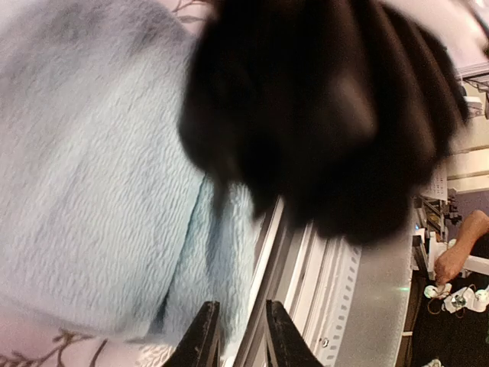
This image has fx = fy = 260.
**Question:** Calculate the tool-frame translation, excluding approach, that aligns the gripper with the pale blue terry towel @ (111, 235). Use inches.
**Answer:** Left 1.9 inches / up 1.3 inches.

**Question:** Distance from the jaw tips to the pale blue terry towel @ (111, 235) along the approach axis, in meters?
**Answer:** 0.005 meters.

